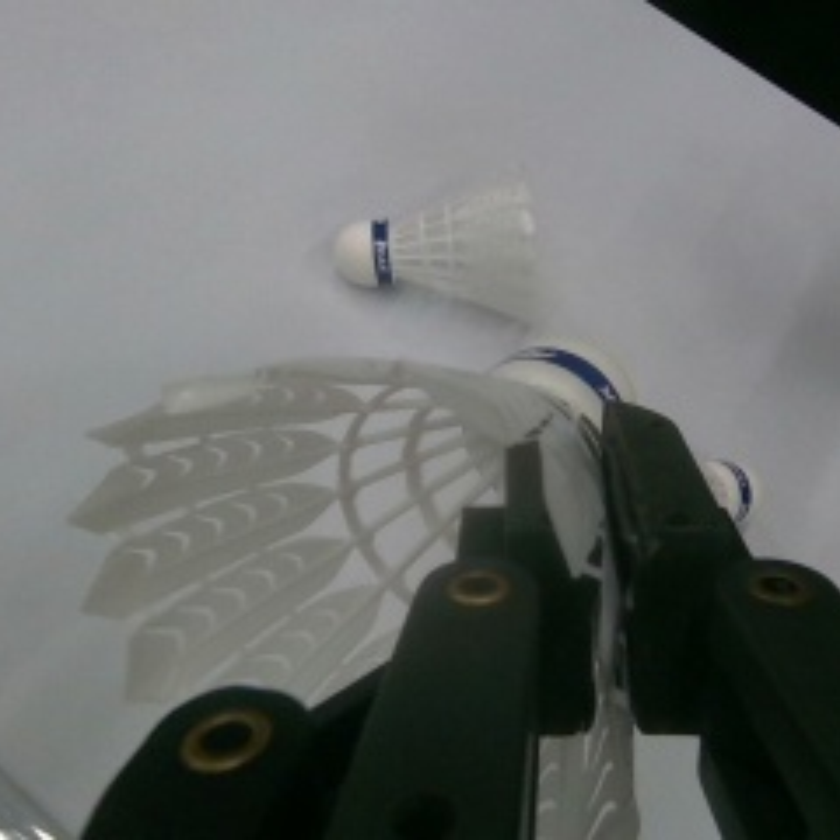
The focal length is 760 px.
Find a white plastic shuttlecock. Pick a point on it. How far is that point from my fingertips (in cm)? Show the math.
Where the fingertips would meet: pixel (577, 470), depth ~ 11.4 cm
White plastic shuttlecock: pixel (453, 250), depth ~ 28.9 cm
Forward = object depth - fingertip depth = 28.9 - 11.4 = 17.5 cm
Right of the fingertips ~ -3.2 cm
Down from the fingertips ~ -7.2 cm
Total distance = sqrt(forward**2 + right**2 + down**2) = sqrt(17.5**2 + (-3.2)**2 + (-7.2)**2) = 19.2 cm
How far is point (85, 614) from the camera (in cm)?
22.2
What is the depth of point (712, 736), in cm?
7.7
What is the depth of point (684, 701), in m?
0.080
